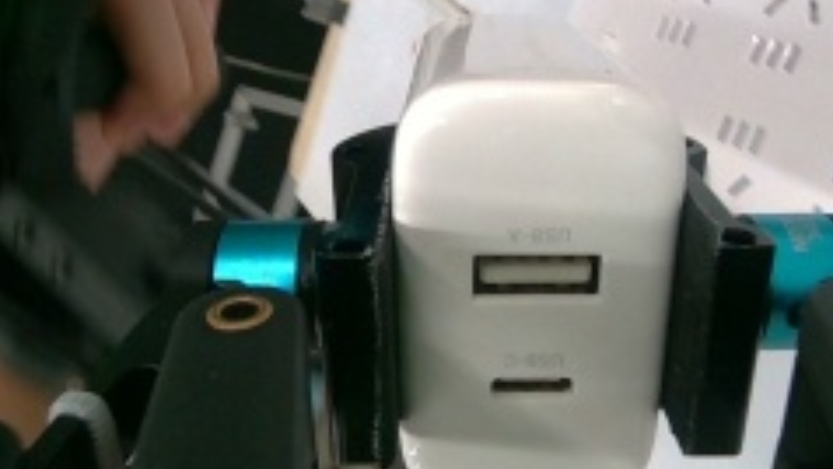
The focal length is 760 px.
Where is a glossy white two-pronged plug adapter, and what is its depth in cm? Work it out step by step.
Location: (537, 159)
Edge pixels: (400, 260), (670, 260)
Apparent size = 670 - 400 = 270 px
True size ≈ 3.1 cm
Distance from the camera = focal length · true size / apparent size = 760 · 3.1 / 270 = 8.7 cm
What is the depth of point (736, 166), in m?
0.226
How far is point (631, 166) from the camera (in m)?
0.085
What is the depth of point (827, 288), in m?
0.076
